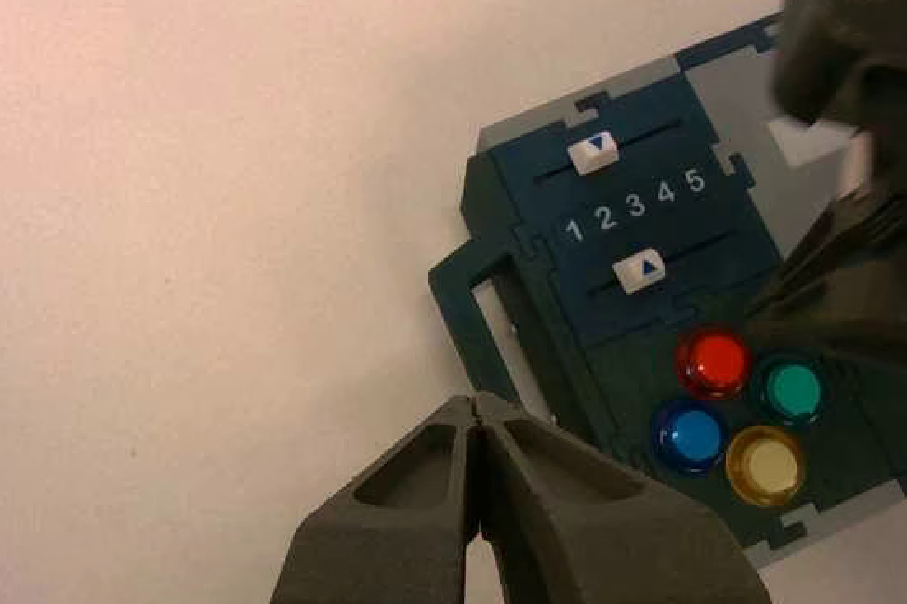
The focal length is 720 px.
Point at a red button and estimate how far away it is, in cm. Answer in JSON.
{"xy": [711, 353], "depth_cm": 29.7}
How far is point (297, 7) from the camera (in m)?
0.427
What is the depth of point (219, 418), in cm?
38.4
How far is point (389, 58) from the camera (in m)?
0.422
